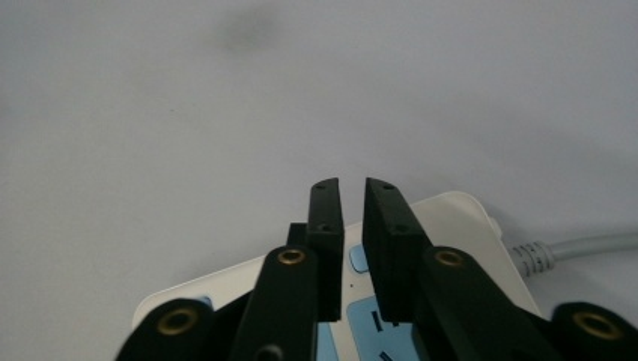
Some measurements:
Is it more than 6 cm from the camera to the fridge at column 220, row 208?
I can't see the fridge here.
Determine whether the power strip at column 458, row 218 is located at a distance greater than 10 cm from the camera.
yes
